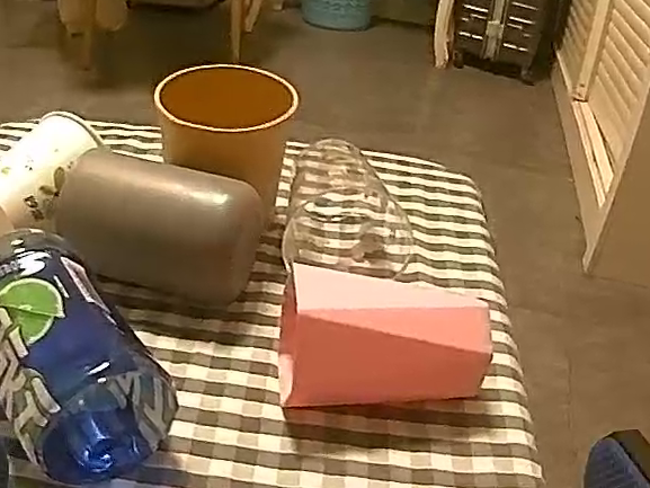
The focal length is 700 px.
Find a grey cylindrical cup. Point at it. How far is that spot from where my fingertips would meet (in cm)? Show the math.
Where the fingertips would meet: pixel (305, 419), depth ≈ 12.9 cm
Grey cylindrical cup: pixel (184, 231), depth ≈ 35.6 cm
Forward = object depth − fingertip depth = 35.6 − 12.9 = 22.7 cm
Right of the fingertips ≈ -6.1 cm
Down from the fingertips ≈ -3.5 cm
Straight-line distance = √(forward² + right² + down²) = √(22.7² + (-6.1)² + (-3.5)²) = 23.8 cm
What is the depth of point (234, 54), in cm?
203.4
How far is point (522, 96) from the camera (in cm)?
219.1
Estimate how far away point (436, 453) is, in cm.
31.2
